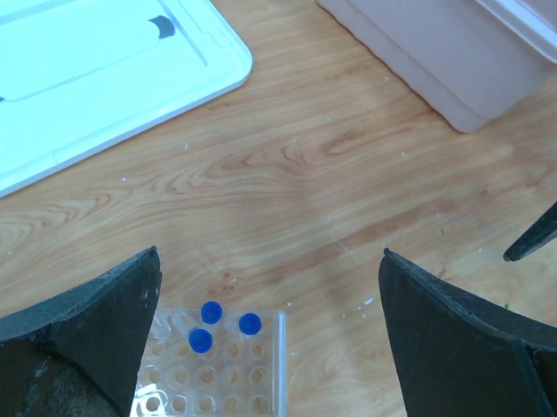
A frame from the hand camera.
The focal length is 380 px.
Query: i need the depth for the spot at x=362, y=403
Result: 0.303 m
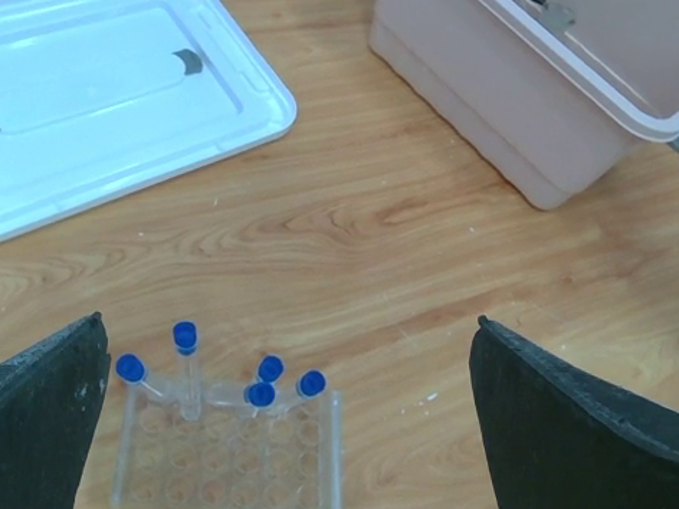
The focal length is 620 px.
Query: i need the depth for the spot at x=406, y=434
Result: 0.434 m
